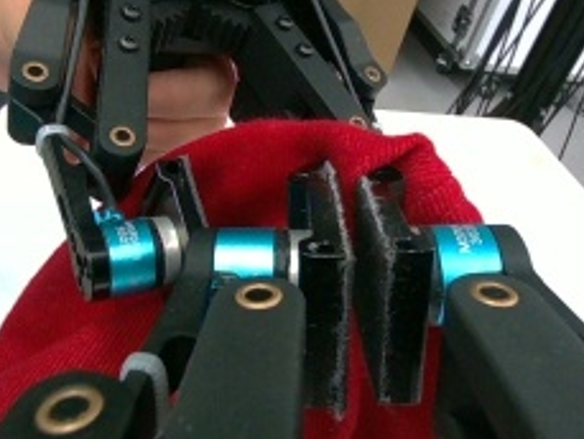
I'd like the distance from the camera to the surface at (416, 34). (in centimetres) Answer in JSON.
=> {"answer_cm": 230.9}
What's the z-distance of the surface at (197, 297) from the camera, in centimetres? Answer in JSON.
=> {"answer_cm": 7.7}
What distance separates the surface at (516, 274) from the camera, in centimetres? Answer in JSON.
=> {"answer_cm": 8.0}
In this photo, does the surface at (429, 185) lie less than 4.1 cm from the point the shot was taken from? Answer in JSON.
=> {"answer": false}
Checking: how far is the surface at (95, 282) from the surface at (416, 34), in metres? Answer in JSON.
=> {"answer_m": 2.410}
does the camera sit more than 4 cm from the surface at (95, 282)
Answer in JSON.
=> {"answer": true}
